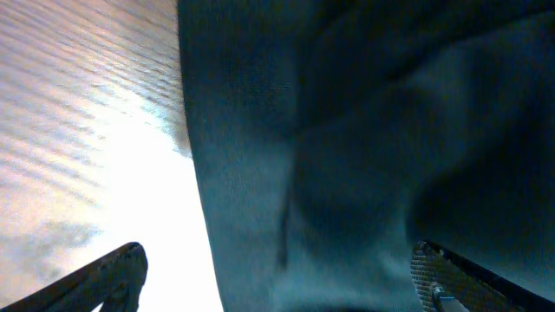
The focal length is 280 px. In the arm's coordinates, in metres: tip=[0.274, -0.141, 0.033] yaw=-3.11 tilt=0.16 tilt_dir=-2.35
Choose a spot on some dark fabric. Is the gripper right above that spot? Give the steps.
Dark fabric: pixel (368, 104)
Where the gripper would land: (266, 194)
Gap right in the image ~ 0.045 m
Gap up in the image ~ 0.044 m
Image right, in the arm's axes = (cos(yaw), sin(yaw)) = (cos(-3.11), sin(-3.11)) = (-1.000, -0.032)
Image up, in the arm's axes = (-sin(yaw), cos(yaw)) = (0.032, -1.000)
Move = gap right * image right + gap up * image up = 0.045 * (-1.000, -0.032) + 0.044 * (0.032, -1.000) = (-0.044, -0.045) m
Target = tip + move = (0.274, -0.141) + (-0.044, -0.045) = (0.230, -0.186) m
Distance to move = sqrt((-0.044)**2 + (-0.045)**2) = 0.063 m
Lined up (within 0.02 m)? 0.063 >= 0.02, so no
